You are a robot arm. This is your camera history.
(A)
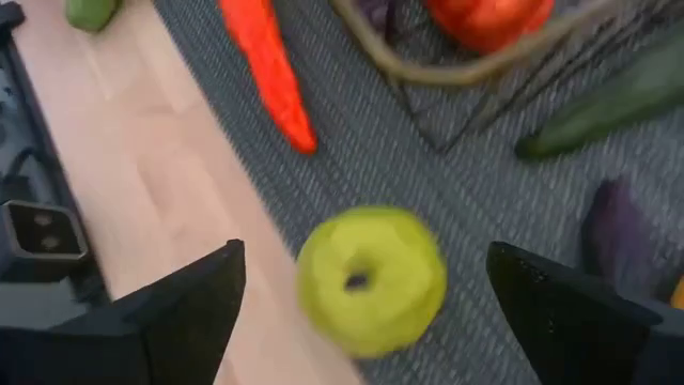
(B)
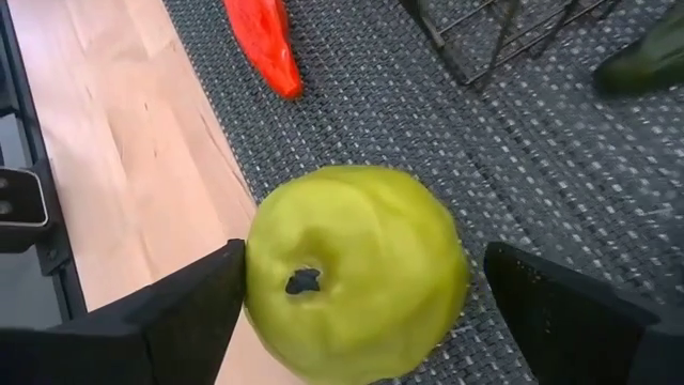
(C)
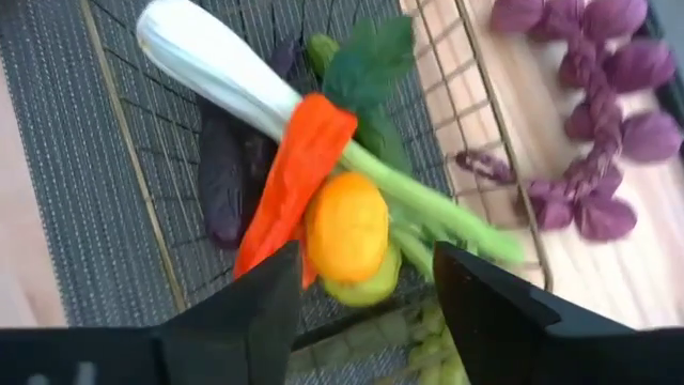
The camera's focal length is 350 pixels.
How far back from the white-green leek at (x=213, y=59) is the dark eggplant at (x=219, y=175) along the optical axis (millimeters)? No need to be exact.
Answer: 40
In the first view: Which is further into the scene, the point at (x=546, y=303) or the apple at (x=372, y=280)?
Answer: apple at (x=372, y=280)
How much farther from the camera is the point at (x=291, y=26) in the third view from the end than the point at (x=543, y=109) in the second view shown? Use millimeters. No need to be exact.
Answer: 130
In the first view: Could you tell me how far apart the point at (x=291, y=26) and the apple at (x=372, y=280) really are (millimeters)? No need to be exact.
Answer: 207
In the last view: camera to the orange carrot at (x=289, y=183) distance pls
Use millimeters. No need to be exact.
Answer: 217
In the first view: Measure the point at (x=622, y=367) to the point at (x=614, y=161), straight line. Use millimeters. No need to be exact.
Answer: 174
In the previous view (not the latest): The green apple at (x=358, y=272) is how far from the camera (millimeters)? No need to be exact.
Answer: 86
